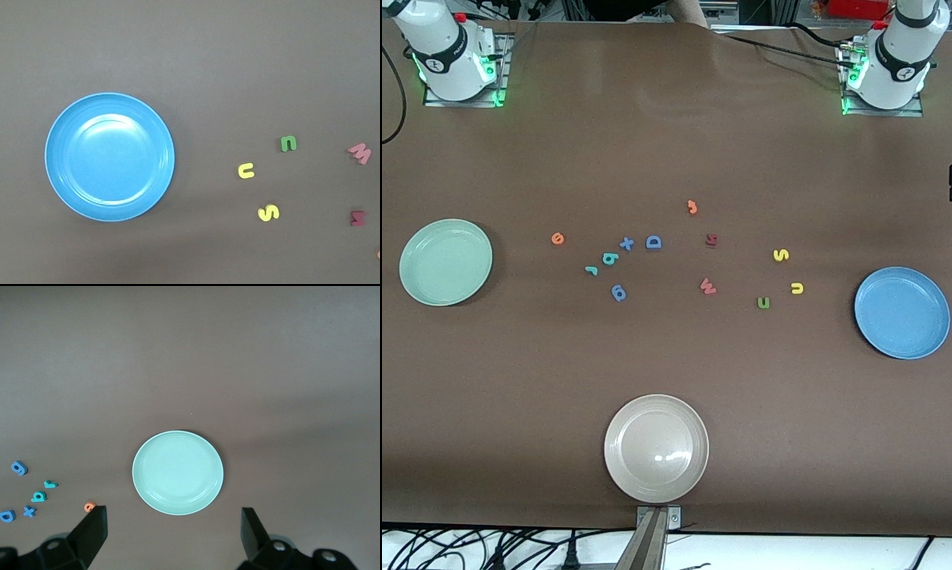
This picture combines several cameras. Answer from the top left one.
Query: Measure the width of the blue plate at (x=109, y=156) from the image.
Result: 20.0 cm
